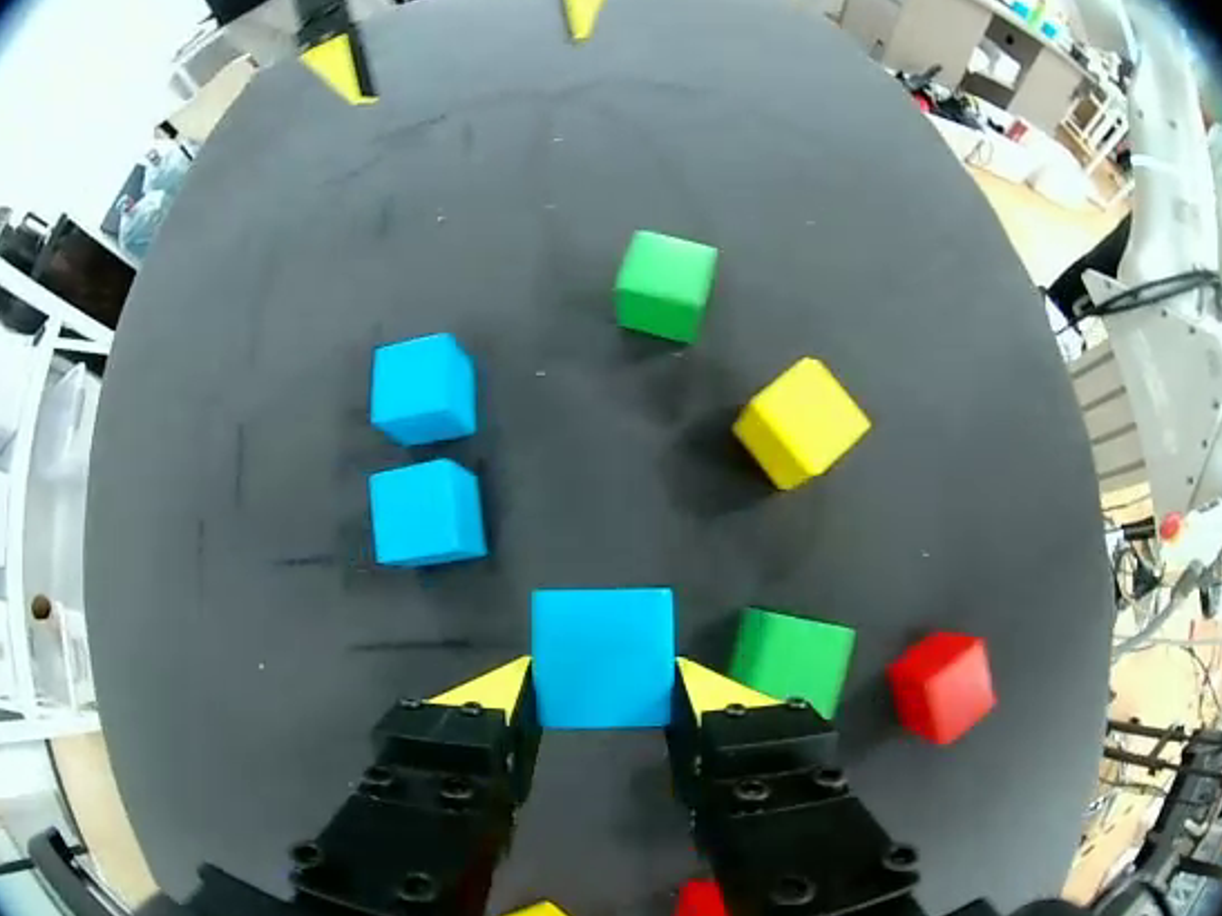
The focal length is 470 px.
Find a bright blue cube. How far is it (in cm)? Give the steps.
Location: (602, 657)
Edges: (532, 659), (675, 659)
Size in pixels = 675 − 532 = 143 px
True size ≈ 3.2 cm
Depth = focal length × true size ÷ size in pixels = 470 × 3.2 ÷ 143 = 10.5 cm
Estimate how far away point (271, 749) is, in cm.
15.4
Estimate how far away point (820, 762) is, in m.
0.06
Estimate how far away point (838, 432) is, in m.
0.14
